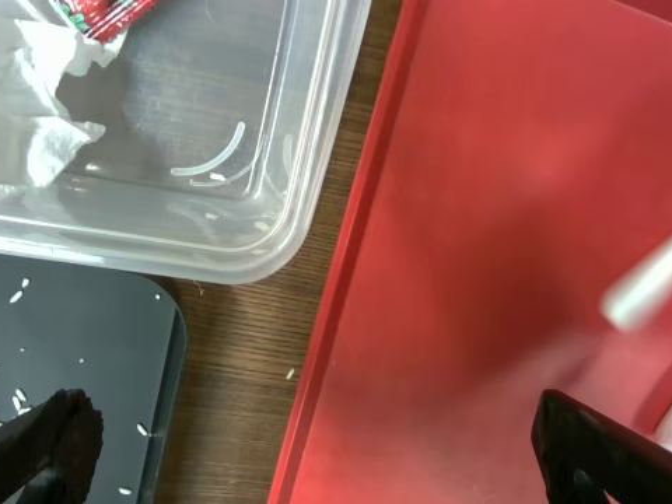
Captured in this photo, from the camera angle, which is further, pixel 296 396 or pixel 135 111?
pixel 296 396

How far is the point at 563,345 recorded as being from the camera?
0.257m

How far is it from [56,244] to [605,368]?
0.953ft

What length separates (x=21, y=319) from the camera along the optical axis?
19.8 cm

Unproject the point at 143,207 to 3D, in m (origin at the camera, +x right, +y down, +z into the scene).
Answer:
(-0.086, -0.020, 0.199)

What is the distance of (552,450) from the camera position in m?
0.090

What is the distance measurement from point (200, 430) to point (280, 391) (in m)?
0.045

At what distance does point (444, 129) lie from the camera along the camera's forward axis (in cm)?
22.0

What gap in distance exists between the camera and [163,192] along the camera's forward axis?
20.0 centimetres

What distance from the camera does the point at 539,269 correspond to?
0.244 metres

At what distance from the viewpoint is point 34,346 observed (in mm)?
201

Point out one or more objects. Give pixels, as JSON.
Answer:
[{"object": "red snack wrapper", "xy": [108, 14]}]

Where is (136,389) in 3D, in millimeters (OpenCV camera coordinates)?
(-97, 67, 215)

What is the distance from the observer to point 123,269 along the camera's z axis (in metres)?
0.192

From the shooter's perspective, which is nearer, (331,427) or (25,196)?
(25,196)

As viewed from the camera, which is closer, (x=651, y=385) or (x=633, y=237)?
(x=633, y=237)

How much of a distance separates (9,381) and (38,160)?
10.6 centimetres

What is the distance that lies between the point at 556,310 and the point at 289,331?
146mm
